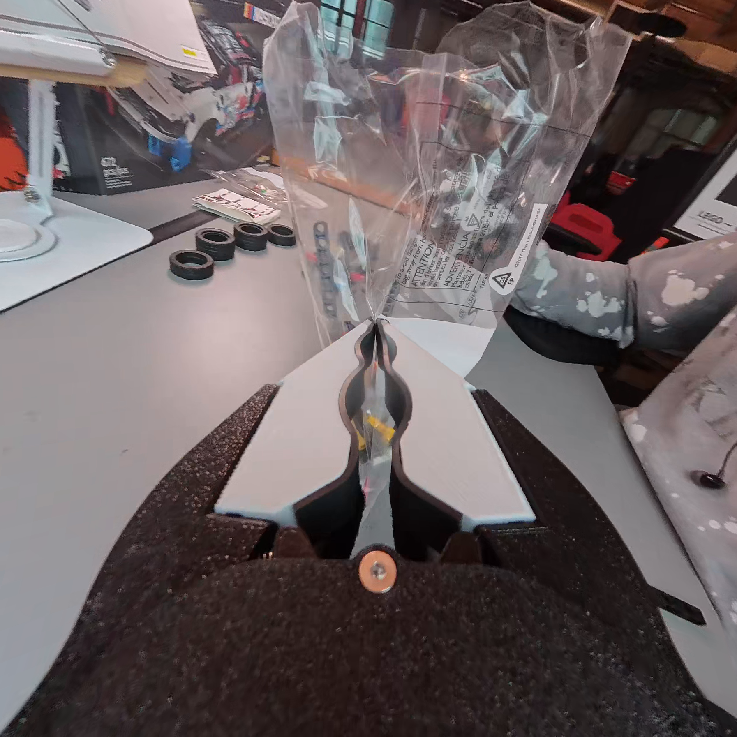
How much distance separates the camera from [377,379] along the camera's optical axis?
0.476 ft

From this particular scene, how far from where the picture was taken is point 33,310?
0.27m

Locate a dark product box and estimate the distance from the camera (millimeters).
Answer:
(160, 126), 460 millimeters

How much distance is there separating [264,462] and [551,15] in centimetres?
17.1

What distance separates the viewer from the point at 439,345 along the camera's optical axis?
154 mm

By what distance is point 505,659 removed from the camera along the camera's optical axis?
0.144 feet

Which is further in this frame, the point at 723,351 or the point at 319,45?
the point at 723,351

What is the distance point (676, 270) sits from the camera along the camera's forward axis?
0.40 metres

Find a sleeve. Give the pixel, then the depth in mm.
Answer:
[621,288], 448 mm

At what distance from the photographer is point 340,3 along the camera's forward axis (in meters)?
4.16

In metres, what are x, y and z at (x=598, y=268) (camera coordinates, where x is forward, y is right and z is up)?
(0.452, 0.323, 0.141)

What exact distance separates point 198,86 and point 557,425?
66.8 cm

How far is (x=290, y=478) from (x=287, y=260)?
42.4cm

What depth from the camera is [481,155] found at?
129mm

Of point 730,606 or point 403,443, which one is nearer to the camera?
point 403,443

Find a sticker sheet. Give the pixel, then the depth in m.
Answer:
(237, 209), 0.484 m

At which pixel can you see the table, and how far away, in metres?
(130, 348), 0.272 metres

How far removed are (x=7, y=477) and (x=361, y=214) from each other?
0.23 m

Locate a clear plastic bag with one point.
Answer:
[433,169]

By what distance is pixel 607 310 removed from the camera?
453 mm

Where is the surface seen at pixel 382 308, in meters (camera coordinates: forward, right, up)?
(0.144, 0.006, 0.027)

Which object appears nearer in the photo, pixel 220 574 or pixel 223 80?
pixel 220 574
